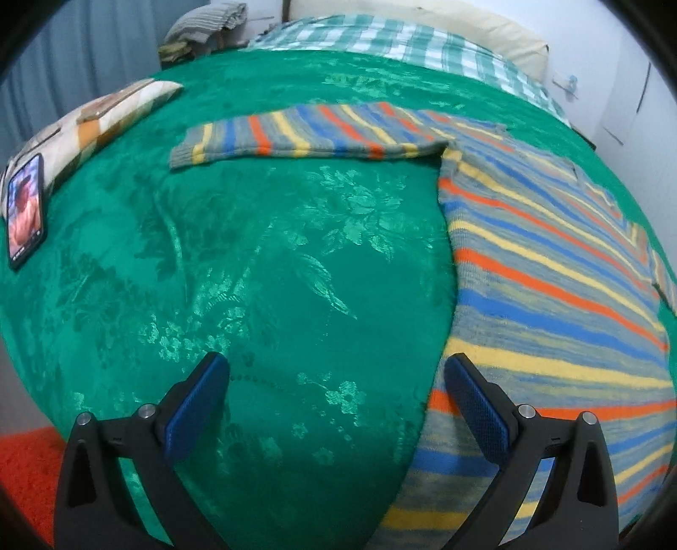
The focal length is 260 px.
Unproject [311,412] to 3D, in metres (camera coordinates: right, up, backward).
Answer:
(-0.009, -0.052, -0.093)

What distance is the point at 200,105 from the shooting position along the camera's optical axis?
0.282m

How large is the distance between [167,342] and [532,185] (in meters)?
0.315

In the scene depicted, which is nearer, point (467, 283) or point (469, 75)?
point (467, 283)

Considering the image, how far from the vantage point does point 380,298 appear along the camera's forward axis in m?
0.124

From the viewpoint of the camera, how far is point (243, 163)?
17.8cm

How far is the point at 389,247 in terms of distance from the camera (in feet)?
0.466

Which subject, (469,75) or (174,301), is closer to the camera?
(174,301)

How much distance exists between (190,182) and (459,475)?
0.779 ft

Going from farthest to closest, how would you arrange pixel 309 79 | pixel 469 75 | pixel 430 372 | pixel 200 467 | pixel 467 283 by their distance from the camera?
pixel 469 75 > pixel 309 79 > pixel 467 283 > pixel 430 372 > pixel 200 467

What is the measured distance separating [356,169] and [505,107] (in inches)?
23.89

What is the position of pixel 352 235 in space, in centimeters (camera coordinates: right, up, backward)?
(1.0, 2.5, -14.5)

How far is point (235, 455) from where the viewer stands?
0.262ft

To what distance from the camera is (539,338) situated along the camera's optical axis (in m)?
0.112

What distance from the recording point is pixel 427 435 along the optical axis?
8.8 cm

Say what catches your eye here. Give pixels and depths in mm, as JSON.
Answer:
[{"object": "glossy green floral-patterned bedspread", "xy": [275, 275], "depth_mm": 126}, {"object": "knitted striped sweater", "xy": [550, 271], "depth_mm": 141}]

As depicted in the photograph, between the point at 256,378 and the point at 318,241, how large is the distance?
77mm

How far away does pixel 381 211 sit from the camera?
158 mm
